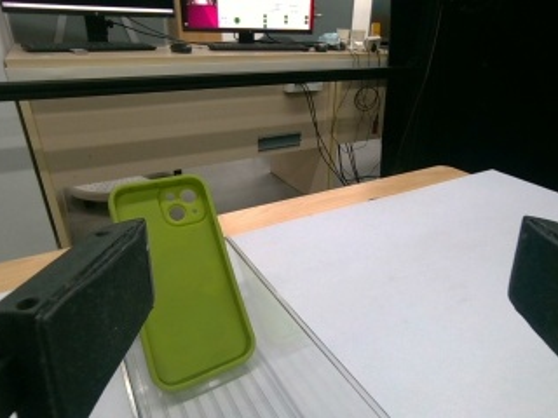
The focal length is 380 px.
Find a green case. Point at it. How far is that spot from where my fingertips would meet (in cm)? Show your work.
Where the fingertips would meet: at (322, 233), depth ~ 11.4 cm
Green case: at (196, 335), depth ~ 27.3 cm
Ahead = object depth - fingertip depth = 27.3 - 11.4 = 15.9 cm
Right of the fingertips ~ -7.8 cm
Down from the fingertips ~ 8.5 cm
Straight-line distance = sqrt(ahead**2 + right**2 + down**2) = sqrt(15.9**2 + (-7.8)**2 + 8.5**2) = 19.6 cm
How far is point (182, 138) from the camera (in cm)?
146.3
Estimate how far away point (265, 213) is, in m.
0.558
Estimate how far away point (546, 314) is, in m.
0.080
